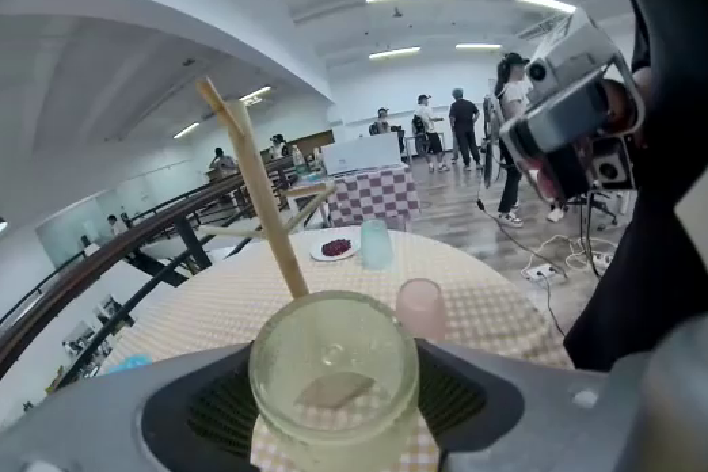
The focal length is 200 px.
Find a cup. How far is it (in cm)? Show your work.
Location: (376, 244)
Endpoints: (377, 220), (377, 269)
Span in the image = 269 − 220 = 49 px
Physical span ≈ 11.1 cm
Depth = focal length × physical span / span in the image = 200 × 11.1 / 49 = 45.3 cm
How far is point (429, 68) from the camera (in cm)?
431.0
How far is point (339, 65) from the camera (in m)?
4.520
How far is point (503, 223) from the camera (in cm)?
187.9
